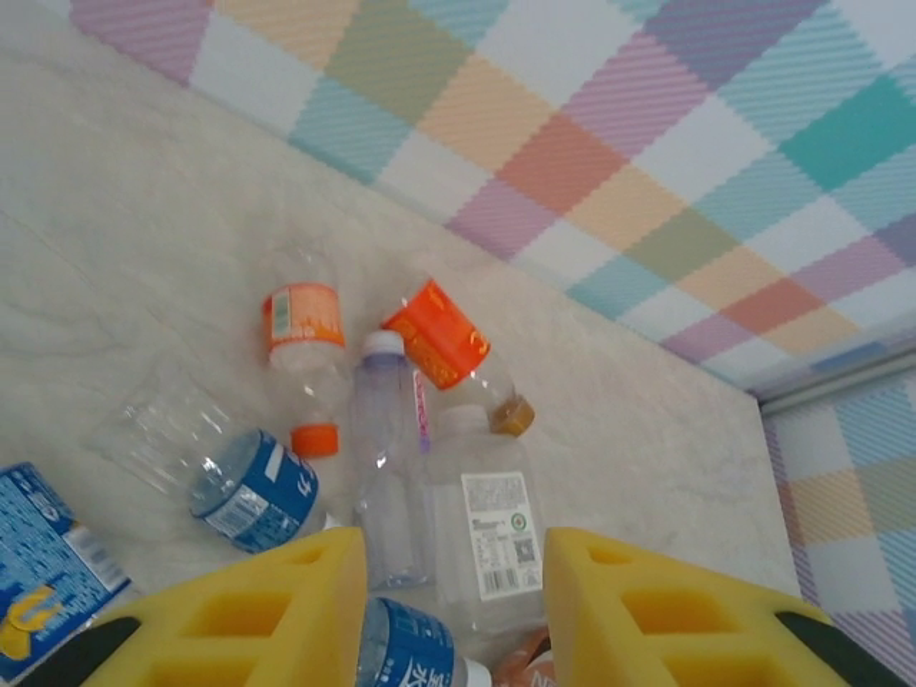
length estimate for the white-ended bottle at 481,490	159 mm
